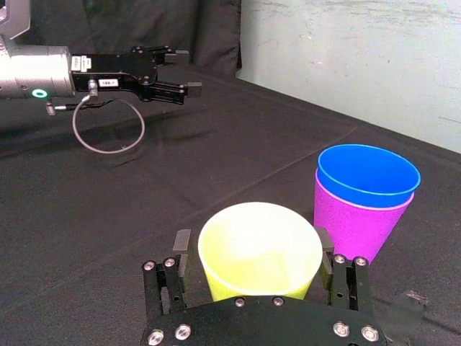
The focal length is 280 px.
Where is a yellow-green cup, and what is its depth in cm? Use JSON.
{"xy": [259, 246], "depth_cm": 18.6}
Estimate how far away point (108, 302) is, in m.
0.21
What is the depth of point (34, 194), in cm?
31.6
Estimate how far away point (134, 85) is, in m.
0.34
